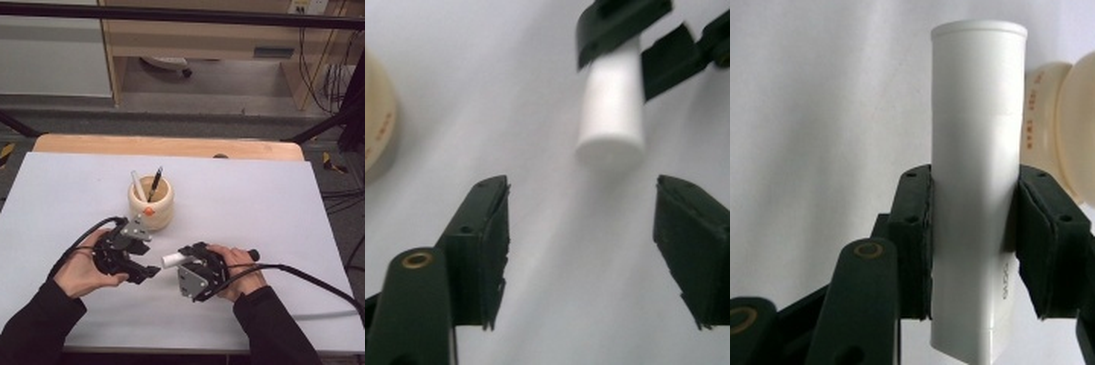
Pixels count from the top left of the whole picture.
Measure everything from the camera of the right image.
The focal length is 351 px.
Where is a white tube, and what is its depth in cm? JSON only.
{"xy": [976, 124], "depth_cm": 7.5}
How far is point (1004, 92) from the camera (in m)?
0.076
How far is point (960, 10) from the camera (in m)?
0.201
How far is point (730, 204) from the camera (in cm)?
11.4
